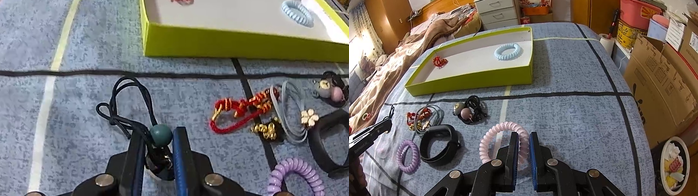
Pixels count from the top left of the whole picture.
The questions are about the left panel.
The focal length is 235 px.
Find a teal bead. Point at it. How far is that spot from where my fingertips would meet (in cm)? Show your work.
Where the fingertips would meet: pixel (157, 135), depth ≈ 13.1 cm
Teal bead: pixel (161, 135), depth ≈ 11.7 cm
Forward = object depth − fingertip depth = 11.7 − 13.1 = -1.4 cm
Right of the fingertips ≈ 0.2 cm
Down from the fingertips ≈ -0.4 cm
Straight-line distance = √(forward² + right² + down²) = √((-1.4)² + 0.2² + (-0.4)²) = 1.5 cm
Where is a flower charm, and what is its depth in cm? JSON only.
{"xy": [308, 116], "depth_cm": 15.8}
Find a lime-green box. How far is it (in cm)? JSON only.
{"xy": [237, 44], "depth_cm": 19.4}
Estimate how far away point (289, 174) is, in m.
0.133
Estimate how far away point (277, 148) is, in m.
0.150
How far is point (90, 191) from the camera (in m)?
0.066
